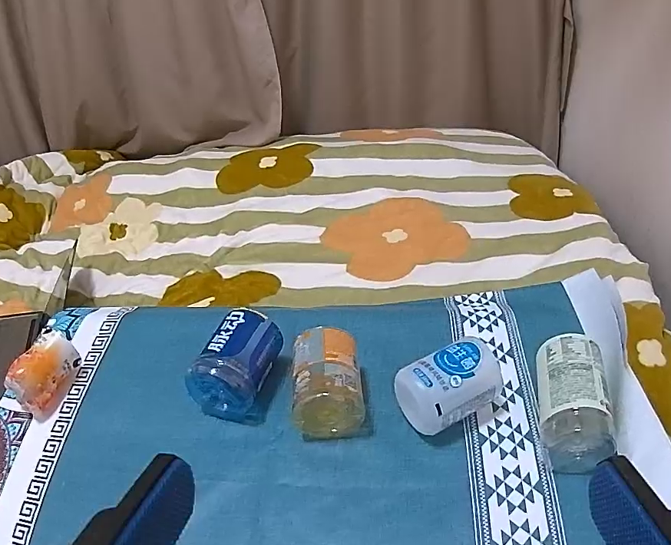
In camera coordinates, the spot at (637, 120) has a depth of 928 millimetres.
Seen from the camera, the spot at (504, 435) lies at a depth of 362 millimetres.
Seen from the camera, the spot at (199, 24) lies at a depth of 1232 millimetres.
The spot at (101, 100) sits 1430 millimetres from the camera.
